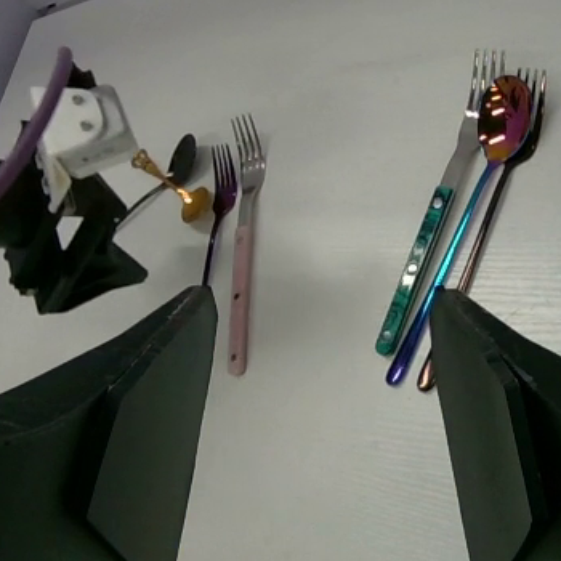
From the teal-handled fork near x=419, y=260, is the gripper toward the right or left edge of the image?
left

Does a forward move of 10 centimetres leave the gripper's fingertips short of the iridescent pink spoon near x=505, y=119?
yes

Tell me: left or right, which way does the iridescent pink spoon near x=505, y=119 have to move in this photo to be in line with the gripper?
left

